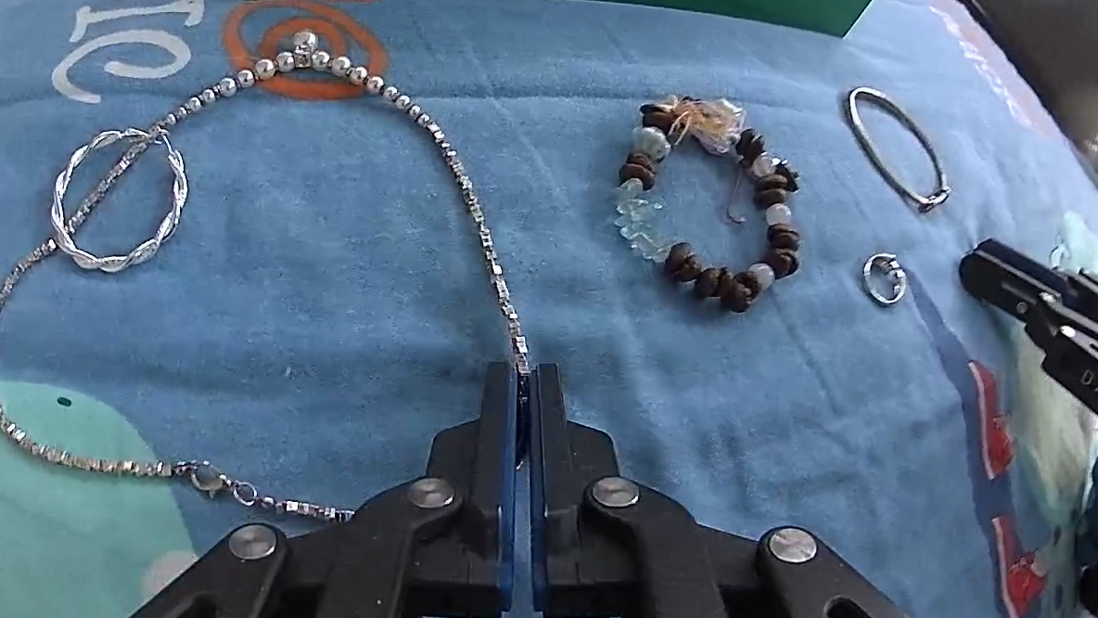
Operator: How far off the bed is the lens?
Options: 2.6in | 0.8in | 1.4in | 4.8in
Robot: 4.8in
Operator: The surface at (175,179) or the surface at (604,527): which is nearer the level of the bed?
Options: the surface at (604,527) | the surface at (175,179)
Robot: the surface at (175,179)
